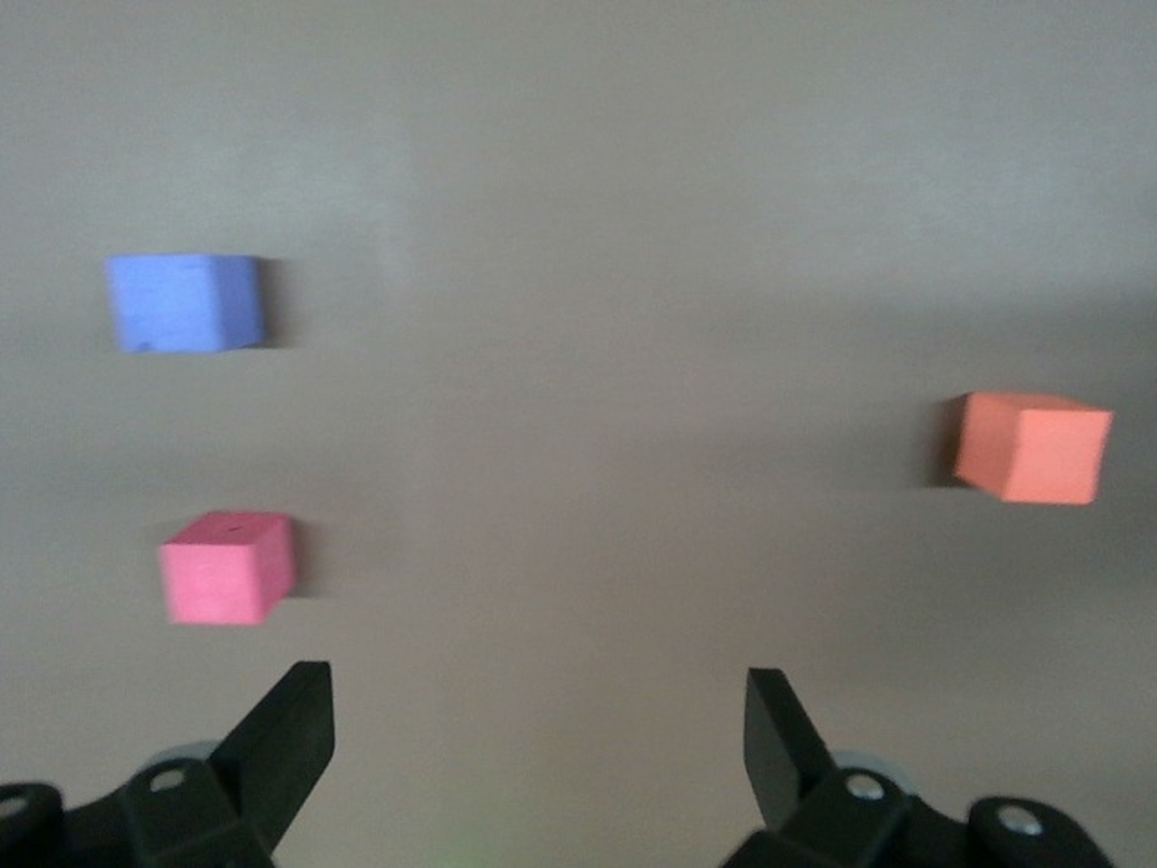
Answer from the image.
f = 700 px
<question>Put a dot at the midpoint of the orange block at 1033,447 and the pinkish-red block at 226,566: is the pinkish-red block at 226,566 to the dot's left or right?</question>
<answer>left</answer>
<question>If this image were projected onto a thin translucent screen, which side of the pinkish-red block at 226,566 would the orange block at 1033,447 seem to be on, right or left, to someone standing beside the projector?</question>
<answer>right</answer>
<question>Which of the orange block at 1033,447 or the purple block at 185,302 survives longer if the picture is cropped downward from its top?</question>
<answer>the orange block</answer>
